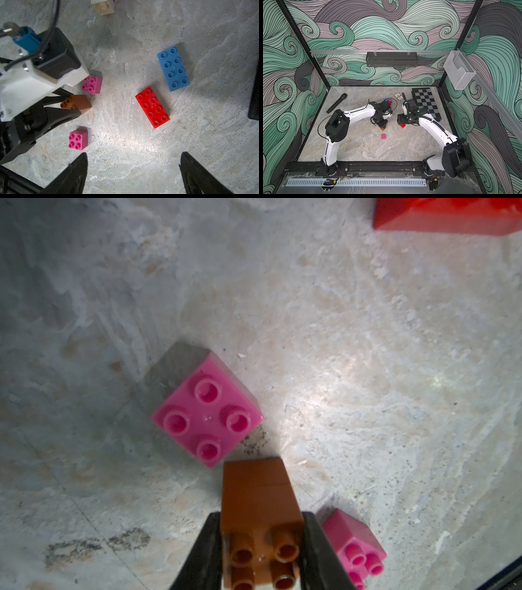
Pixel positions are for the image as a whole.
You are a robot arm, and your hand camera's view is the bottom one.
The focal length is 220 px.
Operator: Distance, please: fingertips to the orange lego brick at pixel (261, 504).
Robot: About 1.4 centimetres.
